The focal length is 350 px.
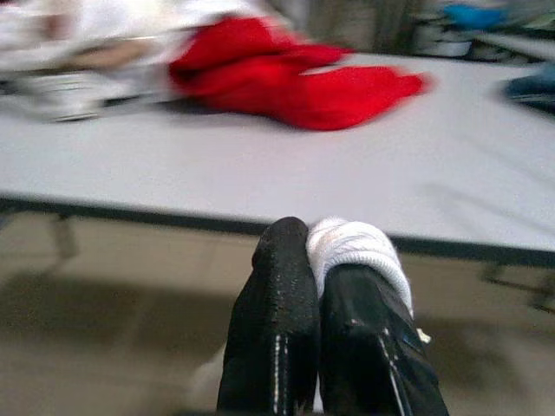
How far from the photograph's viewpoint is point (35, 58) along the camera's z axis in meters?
0.377

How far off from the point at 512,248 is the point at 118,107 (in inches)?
16.82

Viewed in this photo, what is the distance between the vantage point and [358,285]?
2.57 inches

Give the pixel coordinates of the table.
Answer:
[259, 174]

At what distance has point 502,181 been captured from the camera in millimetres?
335

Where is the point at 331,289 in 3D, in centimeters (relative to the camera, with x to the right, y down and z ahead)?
(1.0, 1.5, 6.6)

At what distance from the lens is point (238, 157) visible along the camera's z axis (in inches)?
13.60

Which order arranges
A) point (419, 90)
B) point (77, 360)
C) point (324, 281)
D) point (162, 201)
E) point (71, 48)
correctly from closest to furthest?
point (324, 281) → point (162, 201) → point (71, 48) → point (419, 90) → point (77, 360)

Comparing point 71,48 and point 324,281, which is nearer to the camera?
point 324,281

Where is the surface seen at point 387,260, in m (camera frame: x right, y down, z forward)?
(0.021, 0.011, 0.071)

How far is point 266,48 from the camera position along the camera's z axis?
0.413 m

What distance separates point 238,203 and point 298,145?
4.72 inches

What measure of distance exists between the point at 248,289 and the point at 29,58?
44.2 centimetres

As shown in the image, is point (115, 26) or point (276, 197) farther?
point (115, 26)

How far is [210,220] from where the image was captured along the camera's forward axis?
274 mm

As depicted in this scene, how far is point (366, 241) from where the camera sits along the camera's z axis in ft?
0.241

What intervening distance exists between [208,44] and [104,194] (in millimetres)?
215

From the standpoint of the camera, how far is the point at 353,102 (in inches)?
17.53
